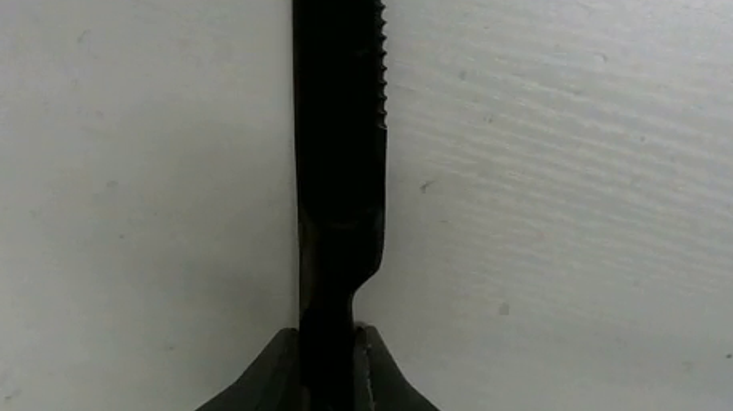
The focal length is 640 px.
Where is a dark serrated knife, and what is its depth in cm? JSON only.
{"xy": [336, 114], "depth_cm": 13.2}
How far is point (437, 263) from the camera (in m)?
0.144
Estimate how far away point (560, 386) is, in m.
0.150
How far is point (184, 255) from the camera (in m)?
0.151
